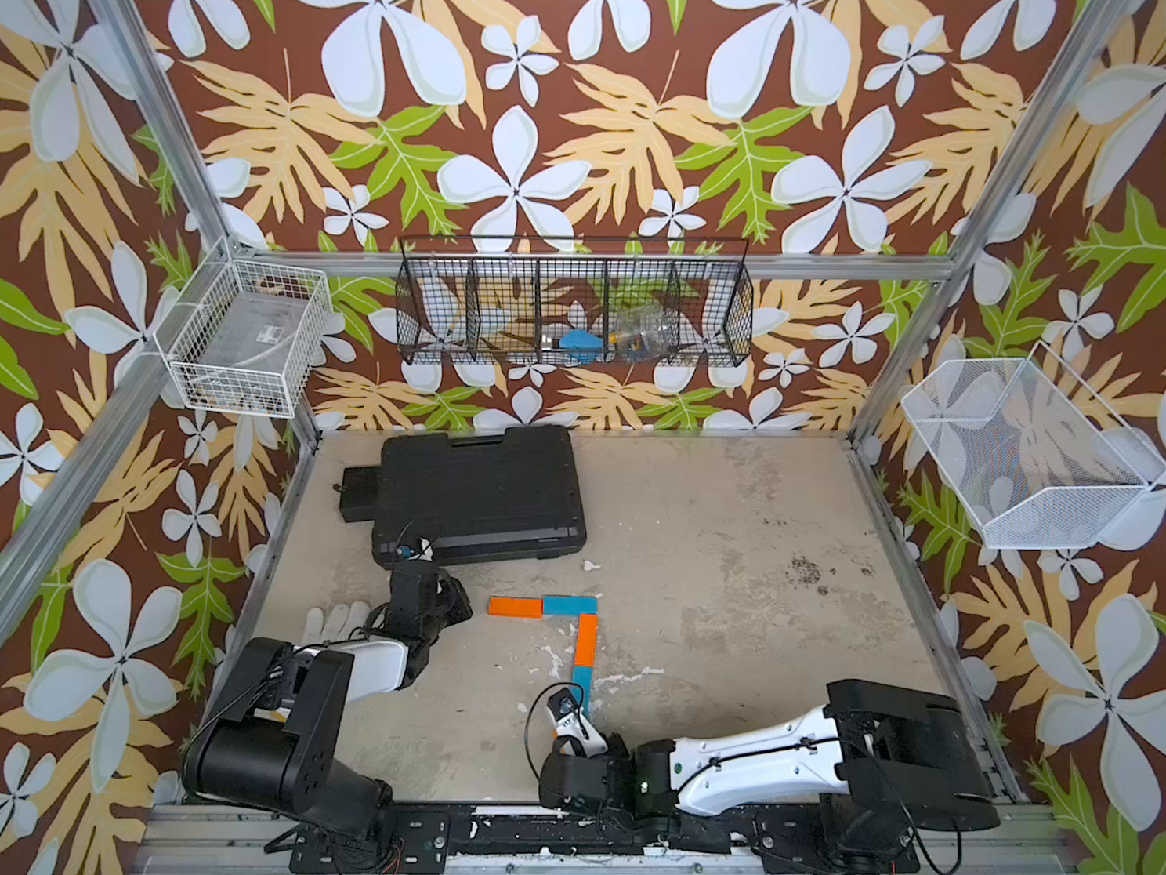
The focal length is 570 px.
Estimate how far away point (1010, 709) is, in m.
0.864
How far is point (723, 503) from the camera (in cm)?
112.4
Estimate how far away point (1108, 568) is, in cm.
69.6
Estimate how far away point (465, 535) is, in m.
0.985
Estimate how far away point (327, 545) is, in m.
1.065
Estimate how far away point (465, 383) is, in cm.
117.7
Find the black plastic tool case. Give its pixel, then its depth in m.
(431, 501), 1.019 m
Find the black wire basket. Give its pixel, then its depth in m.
(505, 300), 0.980 m
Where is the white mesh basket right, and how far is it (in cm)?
(1034, 462), 80.9 cm
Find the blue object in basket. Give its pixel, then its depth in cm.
(578, 343), 96.0 cm
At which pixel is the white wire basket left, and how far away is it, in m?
(237, 337), 0.875 m
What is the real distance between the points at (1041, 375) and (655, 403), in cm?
61.9
